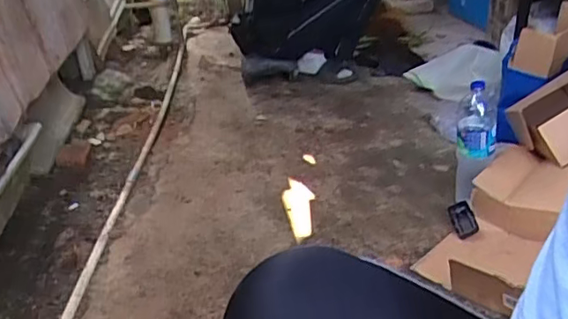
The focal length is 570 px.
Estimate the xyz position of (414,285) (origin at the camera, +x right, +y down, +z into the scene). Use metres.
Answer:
(0.101, 0.099, 0.446)

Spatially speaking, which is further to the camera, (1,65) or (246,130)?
(246,130)

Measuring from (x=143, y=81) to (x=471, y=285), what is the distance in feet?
4.936

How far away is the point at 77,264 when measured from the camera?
4.048 ft

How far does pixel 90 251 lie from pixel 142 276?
0.546 ft

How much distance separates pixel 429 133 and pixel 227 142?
1.900 feet

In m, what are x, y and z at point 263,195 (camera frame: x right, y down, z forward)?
(-0.051, 0.087, 1.400)

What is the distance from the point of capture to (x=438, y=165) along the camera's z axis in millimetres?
1460

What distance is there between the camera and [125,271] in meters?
1.192

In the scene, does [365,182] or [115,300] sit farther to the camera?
[365,182]

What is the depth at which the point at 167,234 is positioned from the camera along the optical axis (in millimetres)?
1296

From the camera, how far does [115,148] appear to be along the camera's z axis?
1.676m

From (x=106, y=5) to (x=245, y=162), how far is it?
1.250 m

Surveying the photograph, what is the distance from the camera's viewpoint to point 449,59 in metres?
1.766

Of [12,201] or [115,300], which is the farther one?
[12,201]

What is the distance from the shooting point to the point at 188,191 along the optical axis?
144.9cm

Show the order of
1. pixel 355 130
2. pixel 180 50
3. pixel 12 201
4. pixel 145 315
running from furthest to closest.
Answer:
pixel 180 50
pixel 355 130
pixel 12 201
pixel 145 315

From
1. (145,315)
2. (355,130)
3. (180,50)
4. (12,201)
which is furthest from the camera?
(180,50)

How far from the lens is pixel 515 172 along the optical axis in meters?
1.206

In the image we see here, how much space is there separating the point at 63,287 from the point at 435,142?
0.992 meters

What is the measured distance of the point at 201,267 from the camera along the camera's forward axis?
3.892 ft

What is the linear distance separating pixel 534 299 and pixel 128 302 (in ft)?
3.126

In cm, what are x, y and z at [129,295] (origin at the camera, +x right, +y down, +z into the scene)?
(-30.8, 27.2, 114.1)
